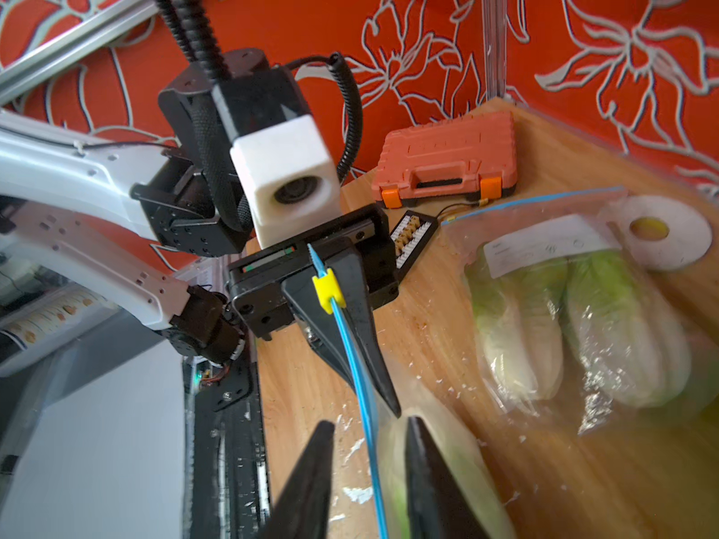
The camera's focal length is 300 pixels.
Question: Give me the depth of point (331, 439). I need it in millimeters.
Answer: Around 86 mm.

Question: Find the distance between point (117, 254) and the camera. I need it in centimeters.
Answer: Around 38.8 cm.

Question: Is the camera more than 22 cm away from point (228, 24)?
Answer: Yes.

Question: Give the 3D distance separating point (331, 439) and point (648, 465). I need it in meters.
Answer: Around 0.381 m.

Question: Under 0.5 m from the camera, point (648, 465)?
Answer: Yes.

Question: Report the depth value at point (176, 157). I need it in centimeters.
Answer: Around 25.4 cm.

